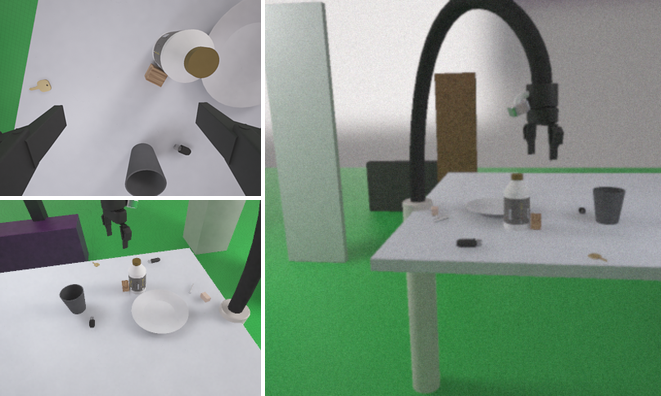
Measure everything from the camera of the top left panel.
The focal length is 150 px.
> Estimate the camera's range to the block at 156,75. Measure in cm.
Approximately 25.1 cm.
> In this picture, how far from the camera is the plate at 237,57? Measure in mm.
Approximately 269 mm.
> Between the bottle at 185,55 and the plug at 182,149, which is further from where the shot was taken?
The plug.
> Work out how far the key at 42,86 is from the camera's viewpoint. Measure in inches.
Approximately 11.5 in.
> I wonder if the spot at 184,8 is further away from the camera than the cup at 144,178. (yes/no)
No.
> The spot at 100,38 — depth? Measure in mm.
Approximately 261 mm.
